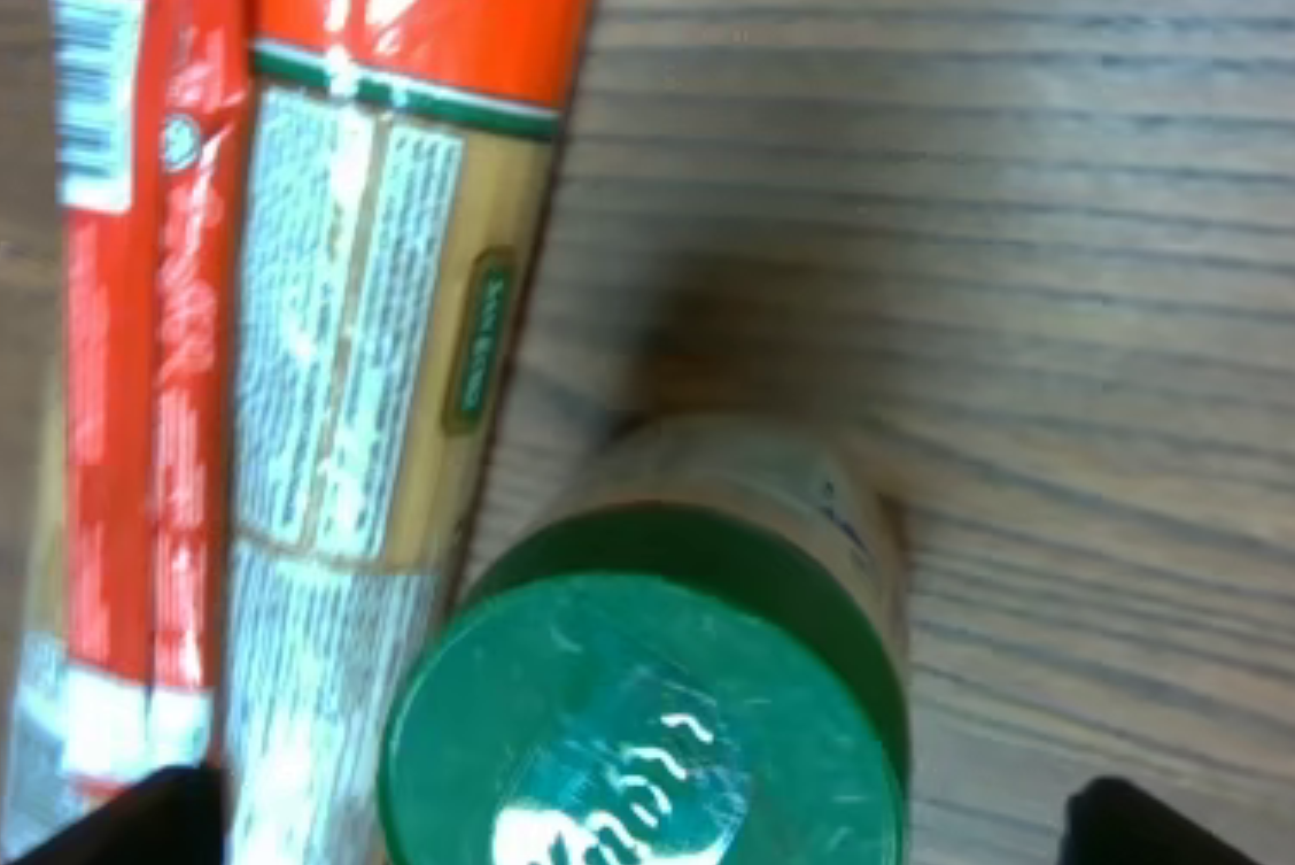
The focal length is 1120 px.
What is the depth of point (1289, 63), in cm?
17.5
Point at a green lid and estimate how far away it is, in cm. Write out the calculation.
Location: (642, 780)
Endpoints: (384, 771), (904, 771)
Apparent span = 904 - 384 = 520 px
Physical span ≈ 6.3 cm
Distance from the camera = focal length * physical span / apparent span = 1120 * 6.3 / 520 = 13.6 cm
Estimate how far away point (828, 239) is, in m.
0.196
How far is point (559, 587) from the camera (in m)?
0.128
